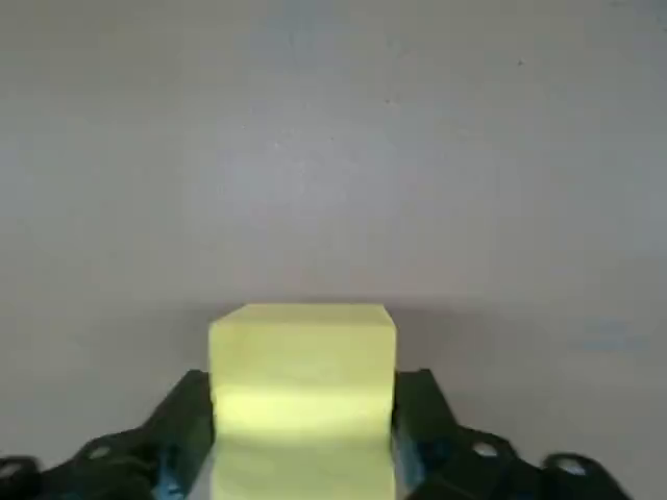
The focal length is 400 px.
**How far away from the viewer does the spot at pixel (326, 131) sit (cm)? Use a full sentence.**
In camera coordinates, the spot at pixel (326, 131) has a depth of 20.2 cm.

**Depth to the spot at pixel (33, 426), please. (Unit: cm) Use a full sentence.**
The spot at pixel (33, 426) lies at roughly 20.5 cm from the camera.

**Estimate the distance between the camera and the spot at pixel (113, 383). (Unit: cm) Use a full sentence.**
The spot at pixel (113, 383) has a depth from the camera of 20.5 cm.

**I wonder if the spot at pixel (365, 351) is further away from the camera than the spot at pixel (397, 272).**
No

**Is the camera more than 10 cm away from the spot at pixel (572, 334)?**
Yes

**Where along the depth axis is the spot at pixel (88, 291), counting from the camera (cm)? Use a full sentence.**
The camera sees the spot at pixel (88, 291) at a depth of 20.3 cm.

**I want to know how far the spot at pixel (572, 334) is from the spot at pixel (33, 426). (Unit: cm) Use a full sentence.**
The direct distance between the spot at pixel (572, 334) and the spot at pixel (33, 426) works out to 28.1 cm.

